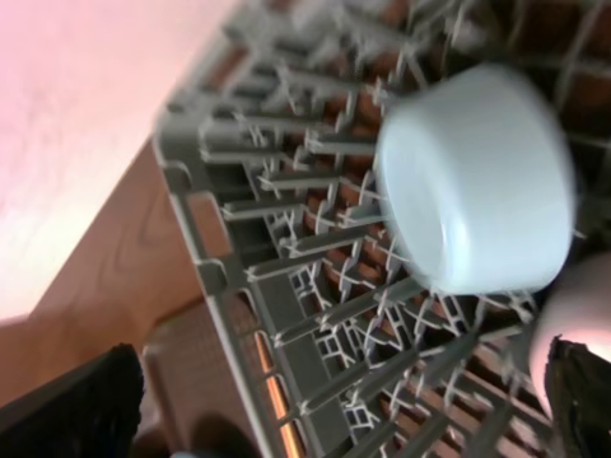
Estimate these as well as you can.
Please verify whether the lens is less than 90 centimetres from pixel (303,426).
Yes
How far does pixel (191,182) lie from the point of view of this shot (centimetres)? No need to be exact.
39 centimetres
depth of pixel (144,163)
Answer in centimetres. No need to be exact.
61 centimetres
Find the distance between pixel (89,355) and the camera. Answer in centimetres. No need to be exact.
88 centimetres
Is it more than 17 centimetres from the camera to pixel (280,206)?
Yes
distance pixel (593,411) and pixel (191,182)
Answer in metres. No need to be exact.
0.36 metres
